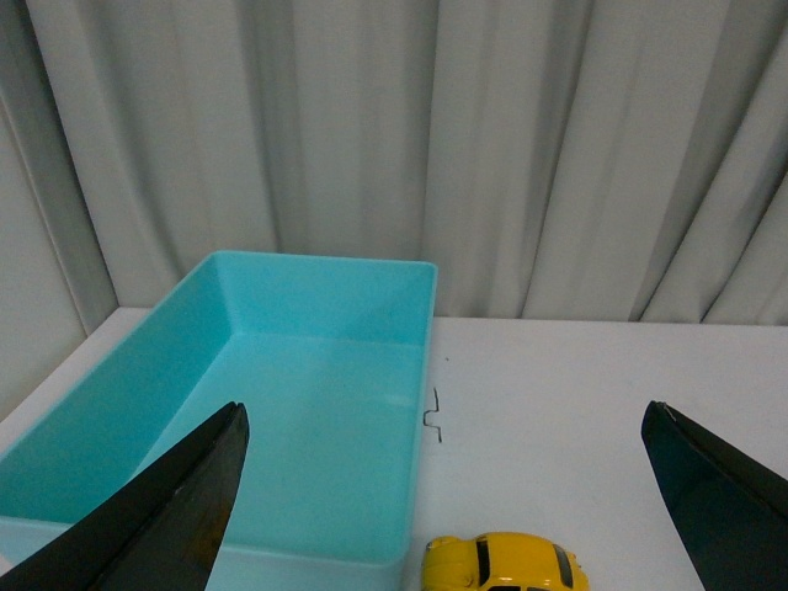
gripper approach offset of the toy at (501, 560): 10.4 centimetres
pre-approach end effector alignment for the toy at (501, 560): right: 5.8 centimetres; down: 21.9 centimetres
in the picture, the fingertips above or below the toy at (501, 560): above
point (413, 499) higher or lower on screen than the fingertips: lower
